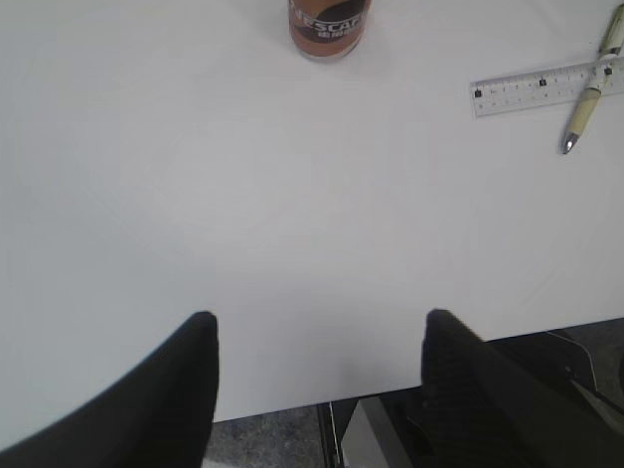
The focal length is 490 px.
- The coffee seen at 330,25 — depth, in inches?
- 12.6 inches
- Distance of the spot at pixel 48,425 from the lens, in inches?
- 14.7 inches
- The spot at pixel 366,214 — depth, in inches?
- 15.1 inches
